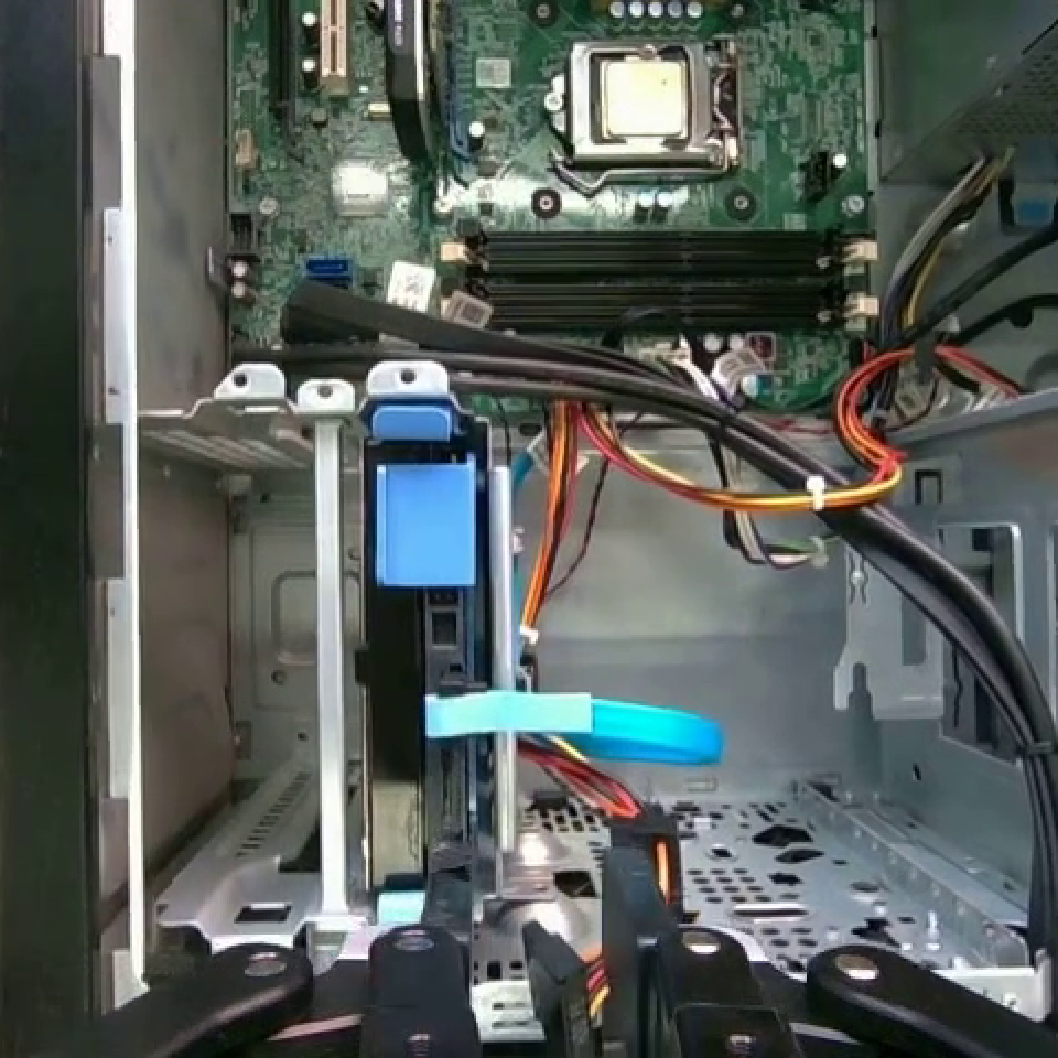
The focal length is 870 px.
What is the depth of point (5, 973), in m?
0.169
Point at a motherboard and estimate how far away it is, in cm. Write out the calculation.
Position in the image: (589, 166)
Edge pixels: (230, 204), (869, 204)
Apparent size = 869 - 230 = 639 px
True size ≈ 24.4 cm
Depth = focal length · true size / apparent size = 870 · 24.4 / 639 = 33.2 cm
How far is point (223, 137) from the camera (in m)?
0.329
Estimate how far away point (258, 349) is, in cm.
30.6
